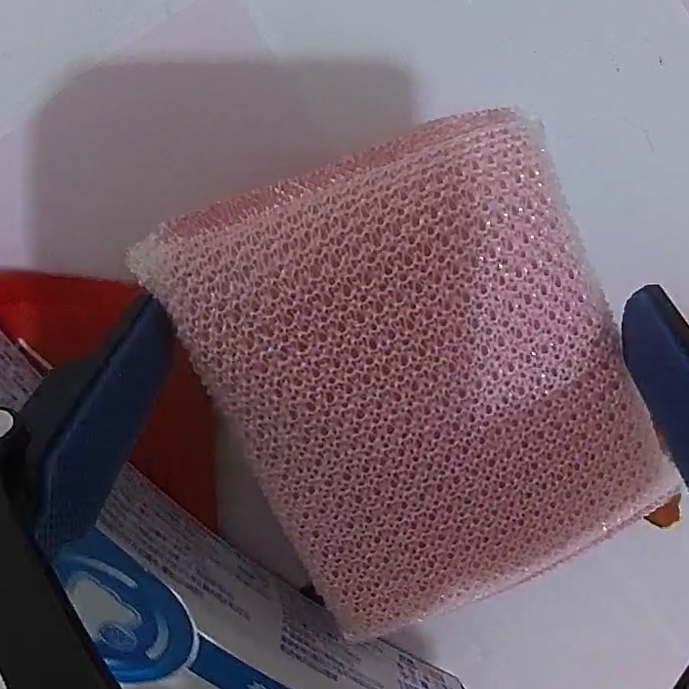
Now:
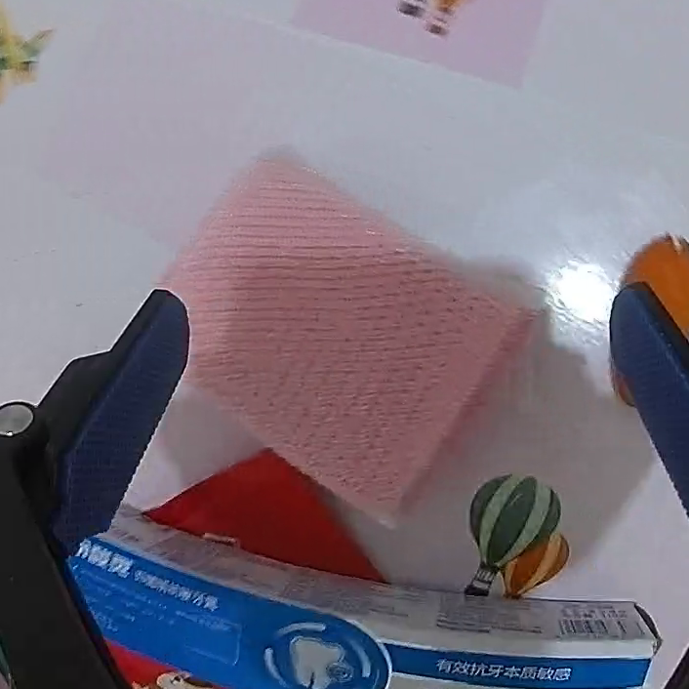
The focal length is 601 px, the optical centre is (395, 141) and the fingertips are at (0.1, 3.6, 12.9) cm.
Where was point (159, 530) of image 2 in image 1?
out of view
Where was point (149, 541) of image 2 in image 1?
out of view
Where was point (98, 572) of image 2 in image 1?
out of view
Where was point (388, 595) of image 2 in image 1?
[225, 566]
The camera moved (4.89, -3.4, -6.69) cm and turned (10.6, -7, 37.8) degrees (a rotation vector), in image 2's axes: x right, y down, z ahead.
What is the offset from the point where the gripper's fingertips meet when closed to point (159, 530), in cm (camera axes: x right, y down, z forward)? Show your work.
In image 1: out of view, so can't triangulate
Depth ~ 17.6 cm
Right of the camera ~ -8.7 cm
Down from the camera ~ 14.5 cm
Offset = (right, down, depth) - fingertips = (-8.7, 14.5, 17.6) - (0.1, 3.6, 12.9) = (-8.8, 10.9, 4.7) cm
Would closing now pinch that exact spot? no
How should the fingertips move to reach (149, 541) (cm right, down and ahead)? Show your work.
In image 1: out of view, so can't triangulate
Depth ~ 16.2 cm
Right of the camera ~ -8.5 cm
Down from the camera ~ 13.9 cm
Offset = (right, down, depth) - fingertips = (-8.5, 13.9, 16.2) - (0.1, 3.6, 12.9) = (-8.6, 10.3, 3.3) cm
Would closing now pinch that exact spot? no
